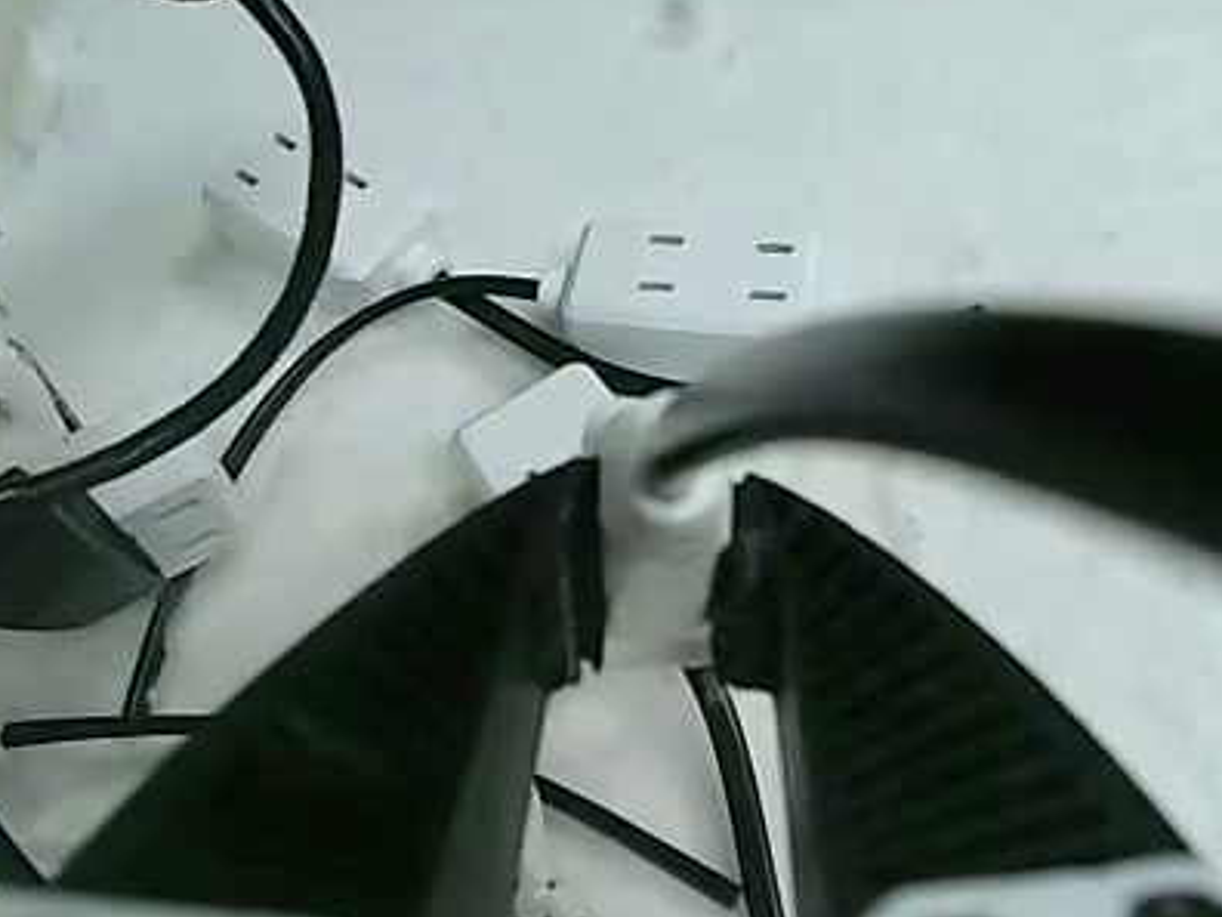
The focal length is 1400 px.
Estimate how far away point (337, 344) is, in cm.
28.9
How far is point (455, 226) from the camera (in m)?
0.31
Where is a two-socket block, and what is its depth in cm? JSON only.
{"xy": [689, 276], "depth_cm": 27.4}
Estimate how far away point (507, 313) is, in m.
0.29
